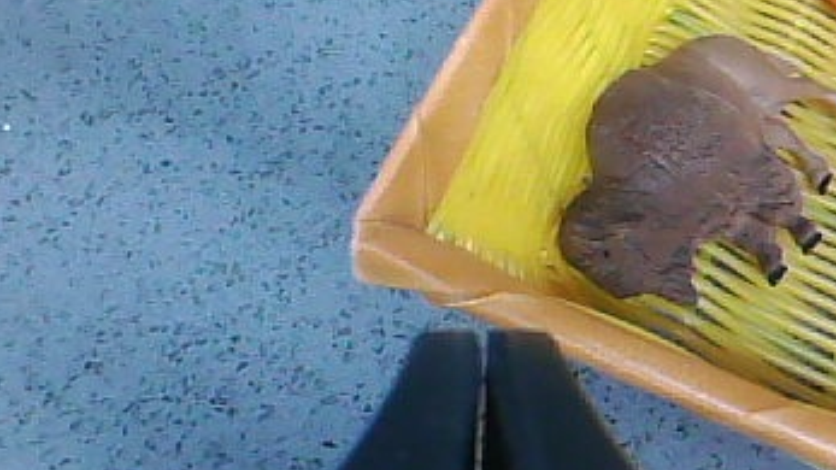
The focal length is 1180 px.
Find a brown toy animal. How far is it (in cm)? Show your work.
Pixel: (690, 141)
Opposite edges: (588, 128), (816, 226)
Span in the image = √((816 - 588)² + (226 - 128)²) = 248 px
True span ≈ 5.8 cm
Depth = focal length · true span / span in the image = 1180 · 5.8 / 248 = 27.6 cm
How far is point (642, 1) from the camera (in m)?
0.323
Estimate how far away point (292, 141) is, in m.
0.331
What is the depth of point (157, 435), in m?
0.287
